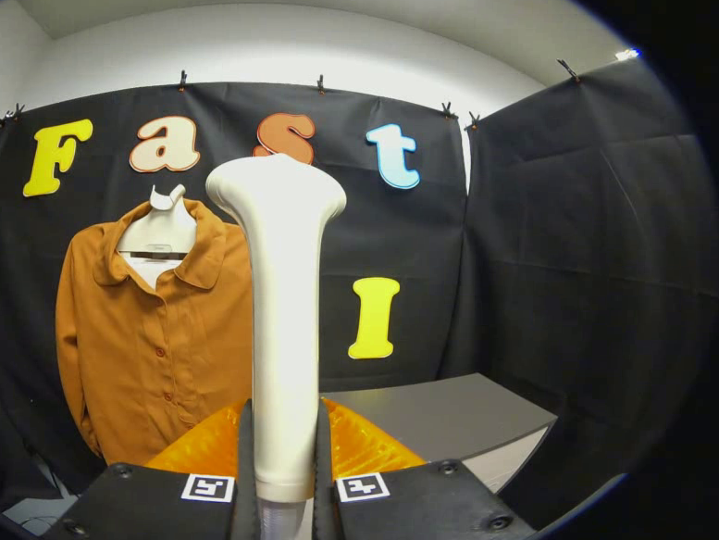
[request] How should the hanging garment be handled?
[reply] Hold it gently by the fabric so it doesn't slip off its hanger or crease.
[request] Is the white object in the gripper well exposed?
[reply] No, parts look overexposed.
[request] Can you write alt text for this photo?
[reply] A gripper holds a white handheld device in front of a black curtain with colourful letters and a hanging shirt.
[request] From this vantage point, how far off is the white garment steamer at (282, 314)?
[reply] 4.7 in
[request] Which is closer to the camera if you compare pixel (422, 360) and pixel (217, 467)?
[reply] pixel (217, 467)
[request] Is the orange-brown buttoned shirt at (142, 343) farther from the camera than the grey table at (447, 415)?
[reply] no
